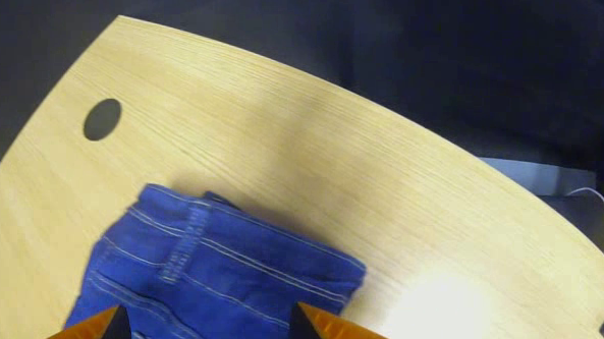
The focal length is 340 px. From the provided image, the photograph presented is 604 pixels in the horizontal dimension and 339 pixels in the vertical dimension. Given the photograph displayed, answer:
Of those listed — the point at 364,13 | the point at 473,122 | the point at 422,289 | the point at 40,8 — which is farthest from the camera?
the point at 473,122

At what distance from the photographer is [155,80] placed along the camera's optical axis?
31.9 centimetres

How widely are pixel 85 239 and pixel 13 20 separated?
0.31m

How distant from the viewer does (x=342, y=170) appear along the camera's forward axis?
0.828 ft

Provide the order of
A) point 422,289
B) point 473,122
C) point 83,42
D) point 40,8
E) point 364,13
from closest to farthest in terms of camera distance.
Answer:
point 422,289
point 40,8
point 83,42
point 364,13
point 473,122

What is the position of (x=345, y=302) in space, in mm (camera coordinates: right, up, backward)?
(33, -94, -193)

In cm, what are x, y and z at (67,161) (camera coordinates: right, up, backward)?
(-25.8, 1.2, -29.5)

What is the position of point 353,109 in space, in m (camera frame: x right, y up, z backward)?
(0.046, 0.057, -0.273)

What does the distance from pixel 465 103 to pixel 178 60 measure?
0.63 m

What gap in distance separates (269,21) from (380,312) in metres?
0.52

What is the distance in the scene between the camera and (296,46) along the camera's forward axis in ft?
1.96

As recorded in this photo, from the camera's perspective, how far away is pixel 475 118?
69.5 centimetres

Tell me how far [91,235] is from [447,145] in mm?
331

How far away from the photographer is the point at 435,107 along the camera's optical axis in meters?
0.72

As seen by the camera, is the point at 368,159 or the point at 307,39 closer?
the point at 368,159

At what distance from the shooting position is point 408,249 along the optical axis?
22.2 cm

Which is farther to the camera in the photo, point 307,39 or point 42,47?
point 307,39

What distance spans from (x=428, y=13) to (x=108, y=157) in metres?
0.63

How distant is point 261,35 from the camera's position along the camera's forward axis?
21.41 inches

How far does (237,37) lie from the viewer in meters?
0.53

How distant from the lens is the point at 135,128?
11.68 inches

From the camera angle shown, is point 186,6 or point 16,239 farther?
point 186,6

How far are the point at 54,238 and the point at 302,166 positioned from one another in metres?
0.27
